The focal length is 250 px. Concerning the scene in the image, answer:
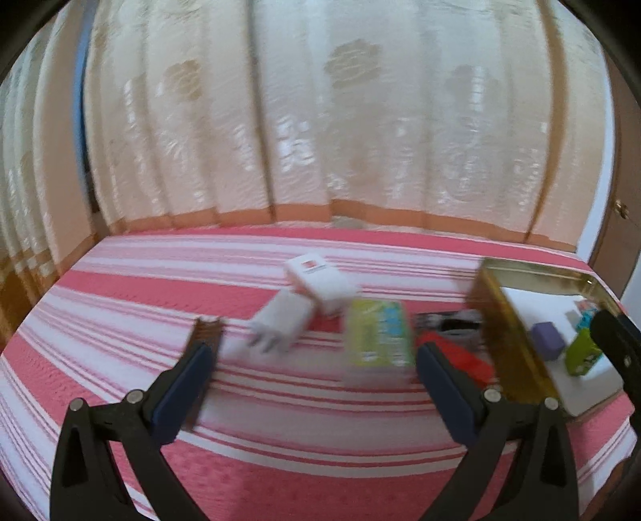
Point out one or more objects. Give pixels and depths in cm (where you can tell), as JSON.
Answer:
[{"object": "green box", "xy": [583, 355]}, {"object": "pink-and-white striped bedspread", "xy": [281, 421], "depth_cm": 14.2}, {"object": "cream patterned curtain", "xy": [321, 120]}, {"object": "yellow-green carton", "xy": [379, 337], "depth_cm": 17.2}, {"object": "white box", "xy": [321, 283], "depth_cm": 22.7}, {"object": "white charger plug", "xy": [283, 323], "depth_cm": 19.1}]

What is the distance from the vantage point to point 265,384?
166 mm

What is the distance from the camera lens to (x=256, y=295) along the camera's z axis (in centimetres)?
25.1

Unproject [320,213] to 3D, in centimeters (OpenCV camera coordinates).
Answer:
(1.0, -9.5, 37.3)

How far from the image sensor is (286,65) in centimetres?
22.6

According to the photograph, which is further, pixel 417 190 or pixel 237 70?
pixel 417 190

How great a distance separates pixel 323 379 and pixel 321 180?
271mm

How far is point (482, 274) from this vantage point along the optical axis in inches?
8.15

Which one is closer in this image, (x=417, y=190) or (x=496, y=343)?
(x=496, y=343)

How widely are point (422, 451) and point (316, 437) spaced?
0.072 metres

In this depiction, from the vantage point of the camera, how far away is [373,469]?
0.112m

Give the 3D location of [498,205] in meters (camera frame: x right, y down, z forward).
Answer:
(0.344, -0.128, 0.348)

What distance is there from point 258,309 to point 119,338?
156 millimetres

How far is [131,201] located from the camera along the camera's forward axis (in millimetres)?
356

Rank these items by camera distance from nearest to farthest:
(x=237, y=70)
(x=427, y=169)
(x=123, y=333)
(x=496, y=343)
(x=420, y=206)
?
(x=496, y=343), (x=123, y=333), (x=237, y=70), (x=427, y=169), (x=420, y=206)

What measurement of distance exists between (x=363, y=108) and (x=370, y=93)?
2.5 centimetres

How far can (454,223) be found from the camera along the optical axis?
375mm

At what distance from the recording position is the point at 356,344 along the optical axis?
0.547 ft
